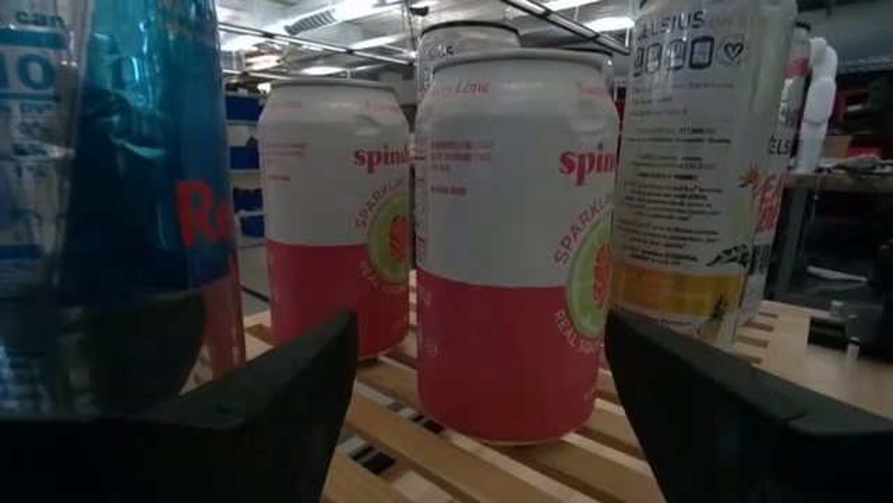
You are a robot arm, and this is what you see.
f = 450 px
gripper advance to level with the cans at (509, 238): 3cm
